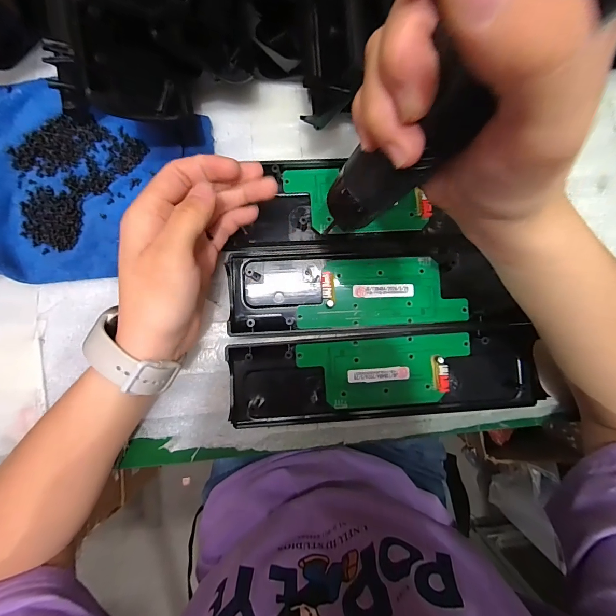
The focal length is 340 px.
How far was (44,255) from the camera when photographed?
0.904 ft

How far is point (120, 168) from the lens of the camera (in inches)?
11.07

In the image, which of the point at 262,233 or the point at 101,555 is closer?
the point at 262,233

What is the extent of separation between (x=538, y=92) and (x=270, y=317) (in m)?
0.22

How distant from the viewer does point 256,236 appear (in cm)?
28.5

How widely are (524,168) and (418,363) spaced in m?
0.19

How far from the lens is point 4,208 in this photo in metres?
0.27

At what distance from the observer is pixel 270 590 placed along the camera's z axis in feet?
0.78

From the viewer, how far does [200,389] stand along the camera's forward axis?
275 millimetres

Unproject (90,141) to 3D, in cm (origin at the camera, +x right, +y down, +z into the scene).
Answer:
(-18.1, -13.8, 28.0)

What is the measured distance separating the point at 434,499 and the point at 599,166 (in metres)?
0.38

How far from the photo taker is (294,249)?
281 millimetres

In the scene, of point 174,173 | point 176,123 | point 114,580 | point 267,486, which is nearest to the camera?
point 174,173

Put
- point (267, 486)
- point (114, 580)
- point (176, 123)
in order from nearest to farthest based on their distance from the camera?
point (176, 123) → point (267, 486) → point (114, 580)

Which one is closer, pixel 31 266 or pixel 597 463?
pixel 597 463

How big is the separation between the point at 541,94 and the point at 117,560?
1.39 metres

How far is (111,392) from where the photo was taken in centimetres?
20.4

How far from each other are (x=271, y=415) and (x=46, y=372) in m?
0.19

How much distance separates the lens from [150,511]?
1040 mm

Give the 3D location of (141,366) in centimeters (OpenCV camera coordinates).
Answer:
(-9.6, 3.4, 19.4)

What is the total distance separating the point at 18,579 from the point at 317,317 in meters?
0.27

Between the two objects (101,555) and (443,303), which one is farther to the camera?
(101,555)

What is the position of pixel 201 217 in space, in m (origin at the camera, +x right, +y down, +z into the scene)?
(-0.062, -0.053, 0.196)
